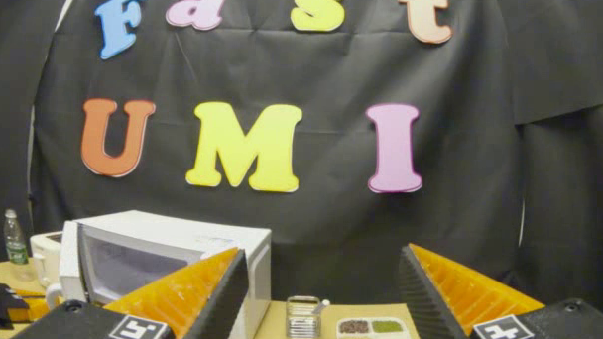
The point at (88, 267) and the point at (488, 227): which of them is farther from the lens?
A: the point at (488, 227)
B: the point at (88, 267)
A
Say the depth of the point at (379, 25).
A: 53.3cm
B: 96.0cm
B
What's the z-distance of the point at (245, 66) from the camera?
A: 46.6cm
B: 99.5cm
B
